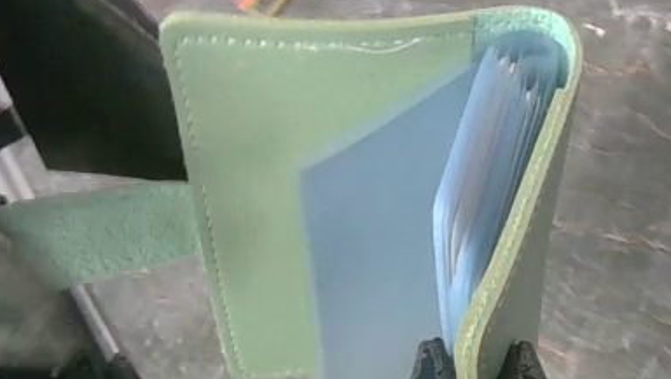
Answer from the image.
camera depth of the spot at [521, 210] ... 120 mm
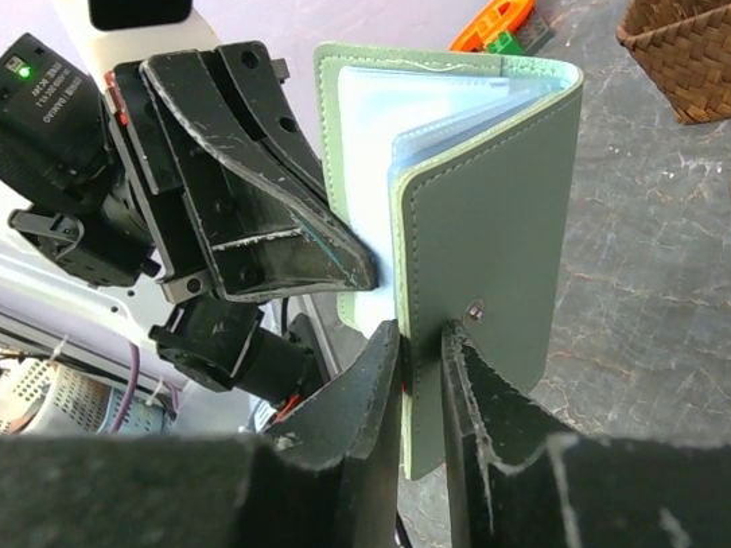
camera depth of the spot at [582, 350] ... 338 mm
